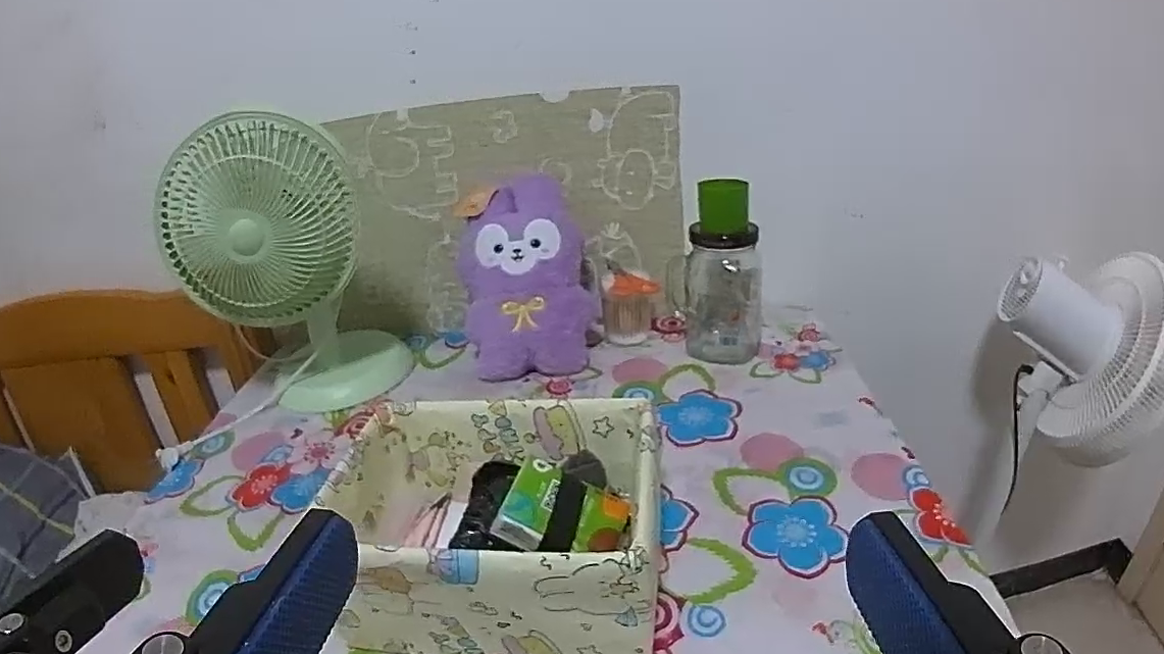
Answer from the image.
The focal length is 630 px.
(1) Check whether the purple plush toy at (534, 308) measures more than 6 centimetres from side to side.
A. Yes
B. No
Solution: A
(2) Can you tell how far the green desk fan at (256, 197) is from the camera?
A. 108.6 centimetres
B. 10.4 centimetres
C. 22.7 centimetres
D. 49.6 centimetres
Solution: D
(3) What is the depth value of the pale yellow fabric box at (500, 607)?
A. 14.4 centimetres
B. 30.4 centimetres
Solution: B
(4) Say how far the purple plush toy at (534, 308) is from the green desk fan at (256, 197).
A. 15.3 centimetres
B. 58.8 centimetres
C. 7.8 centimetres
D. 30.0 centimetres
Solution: D
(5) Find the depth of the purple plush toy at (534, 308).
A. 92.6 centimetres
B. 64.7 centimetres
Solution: B
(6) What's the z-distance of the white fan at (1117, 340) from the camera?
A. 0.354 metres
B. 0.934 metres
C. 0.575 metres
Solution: C
